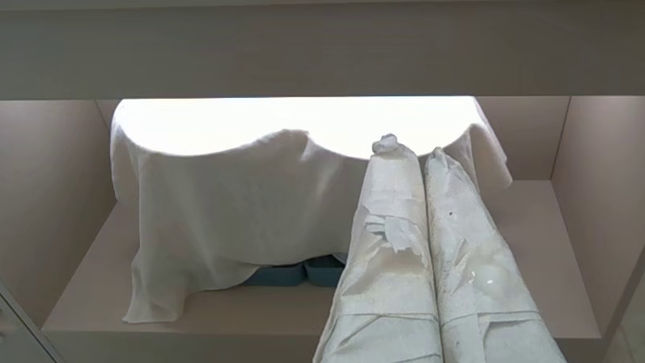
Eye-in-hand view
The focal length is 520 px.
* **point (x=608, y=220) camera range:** 68.5 cm
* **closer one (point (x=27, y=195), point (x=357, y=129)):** point (x=357, y=129)
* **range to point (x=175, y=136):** 73.5 cm
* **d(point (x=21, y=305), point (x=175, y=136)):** 33.8 cm
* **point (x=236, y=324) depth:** 79.2 cm
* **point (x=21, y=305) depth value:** 79.0 cm
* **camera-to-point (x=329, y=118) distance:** 70.6 cm
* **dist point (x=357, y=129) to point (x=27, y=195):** 48.9 cm
